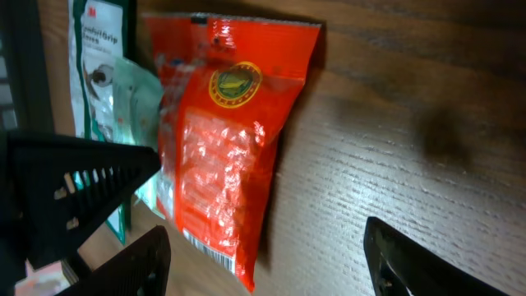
Operator: Shift the hand to face the bag at (247, 53): how much over and up or down? No need to be exact. Reply in plain English.
Robot: Shift it 0.01 metres to the left and 0.06 metres up.
Operator: What forward advance puts the fingertips level with the bag at (247, 53)? No need to be exact. Reply in plain English.
Robot: The bag at (247, 53): 0.07 metres.
